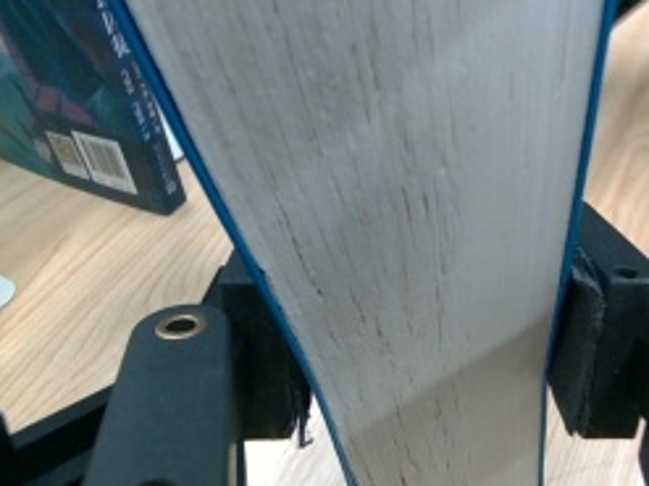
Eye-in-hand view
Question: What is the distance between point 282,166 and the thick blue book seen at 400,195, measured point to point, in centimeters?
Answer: 1.3 cm

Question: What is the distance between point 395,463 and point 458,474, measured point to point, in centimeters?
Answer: 1.1 cm

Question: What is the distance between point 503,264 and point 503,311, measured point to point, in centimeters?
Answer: 0.8 cm

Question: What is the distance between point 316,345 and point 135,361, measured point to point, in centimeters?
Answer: 2.2 cm

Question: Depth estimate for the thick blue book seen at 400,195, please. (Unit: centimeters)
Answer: 6.1 cm

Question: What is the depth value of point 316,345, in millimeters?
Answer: 73 mm

